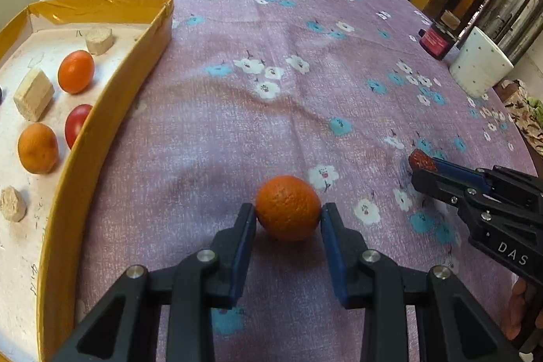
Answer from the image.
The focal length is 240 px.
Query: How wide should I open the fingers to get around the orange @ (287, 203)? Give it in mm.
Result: 32 millimeters
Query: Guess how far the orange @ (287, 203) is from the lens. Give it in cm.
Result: 11.2 centimeters
